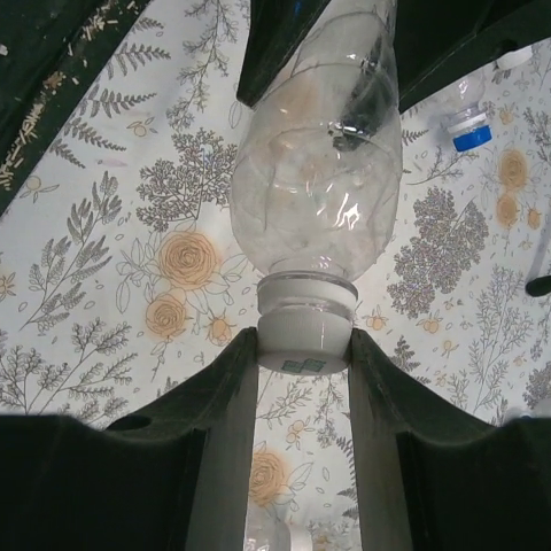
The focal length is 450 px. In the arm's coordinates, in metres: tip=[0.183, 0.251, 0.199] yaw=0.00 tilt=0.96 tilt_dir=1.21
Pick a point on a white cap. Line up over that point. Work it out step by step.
White cap: pixel (307, 333)
Where the gripper would land: (305, 338)
Offset right in the image ≈ -0.009 m
Offset up in the image ≈ 0.004 m
Image right, in the arm's axes = (cos(yaw), sin(yaw)) = (cos(0.00), sin(0.00)) = (1.000, 0.000)
Image up, in the arm's axes = (-sin(yaw), cos(yaw)) = (0.000, 1.000)
Move = offset right × image right + offset up × image up = -0.009 × (1.000, 0.000) + 0.004 × (0.000, 1.000) = (-0.009, 0.004) m
Goal = tip + move = (0.183, 0.251) + (-0.009, 0.004) = (0.174, 0.255) m
Length of the move = √((-0.009)² + 0.004²) = 0.010 m
Lined up already (within 0.02 m)? 0.010 < 0.02, so yes
